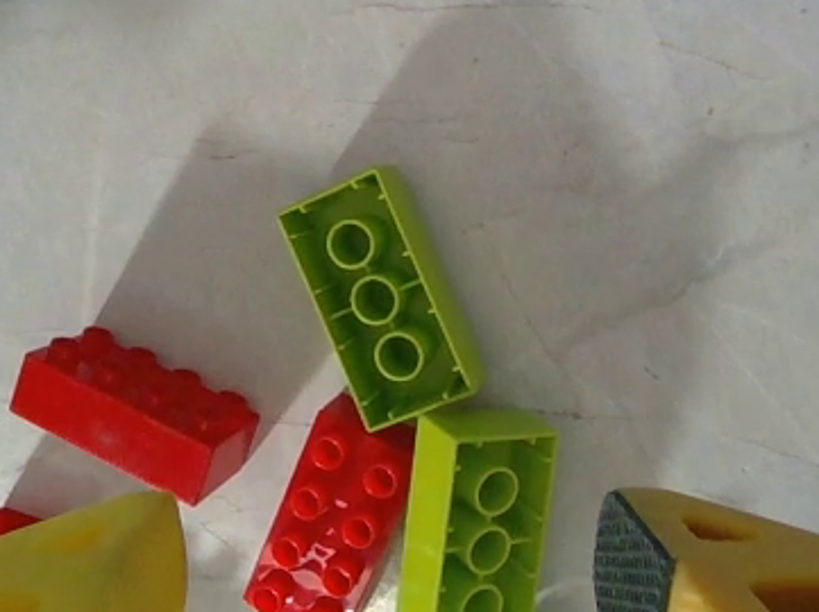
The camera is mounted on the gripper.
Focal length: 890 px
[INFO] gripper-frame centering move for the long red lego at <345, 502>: left 1.1 cm and down 10.7 cm
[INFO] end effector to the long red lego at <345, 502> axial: 11.4 cm
